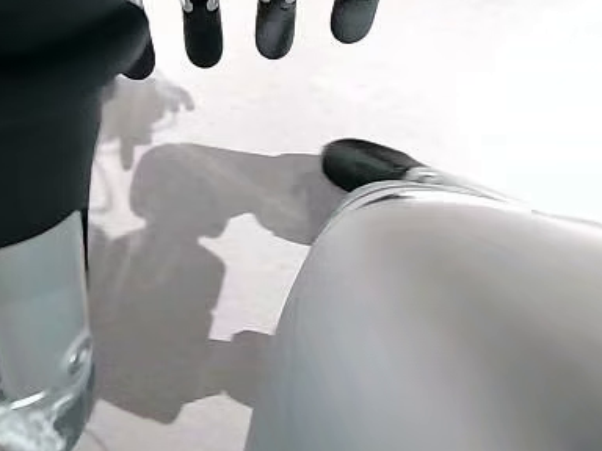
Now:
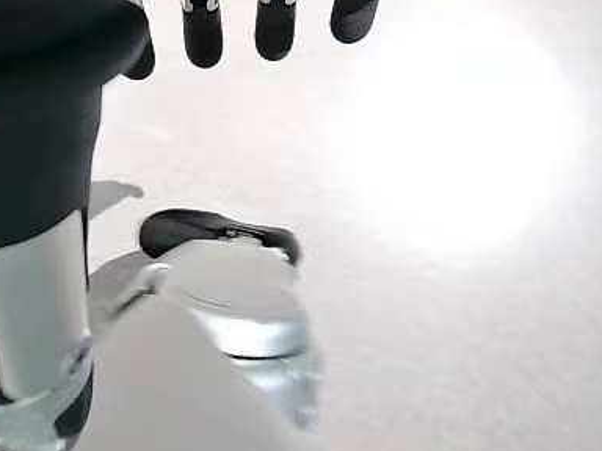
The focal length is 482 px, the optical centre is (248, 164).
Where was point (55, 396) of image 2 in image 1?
on the gripper
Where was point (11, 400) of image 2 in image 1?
on the gripper
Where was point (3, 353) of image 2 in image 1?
on the gripper
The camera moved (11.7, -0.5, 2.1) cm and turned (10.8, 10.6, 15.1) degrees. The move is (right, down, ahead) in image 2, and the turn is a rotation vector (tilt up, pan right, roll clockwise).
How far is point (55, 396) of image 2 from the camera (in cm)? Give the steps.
Same point in image 1: it moves with the camera, so can't triangulate
Depth ≈ 7.3 cm
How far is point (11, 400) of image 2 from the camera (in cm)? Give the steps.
Same point in image 1: it moves with the camera, so can't triangulate
Depth ≈ 6.7 cm
